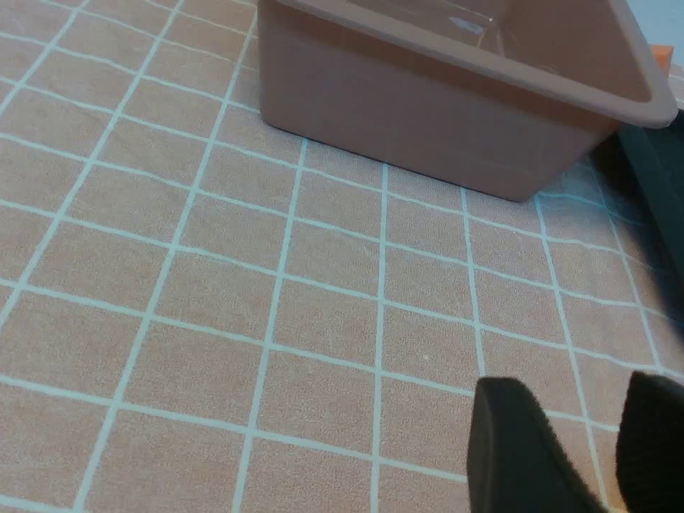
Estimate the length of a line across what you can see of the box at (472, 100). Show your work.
True span ~ 20.7 cm
Endpoints: (261, 100), (675, 100)
Apparent span = 675 - 261 = 414 px
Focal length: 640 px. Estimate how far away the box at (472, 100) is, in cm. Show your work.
Distance from the camera = focal length * true span / apparent span = 640 * 20.7 / 414 = 32.0 cm
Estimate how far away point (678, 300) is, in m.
0.360
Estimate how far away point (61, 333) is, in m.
0.236
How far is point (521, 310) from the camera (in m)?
0.318
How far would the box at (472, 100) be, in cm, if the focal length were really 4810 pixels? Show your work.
Distance from the camera = focal length * true span / apparent span = 4810 * 20.7 / 414 = 240.5 cm
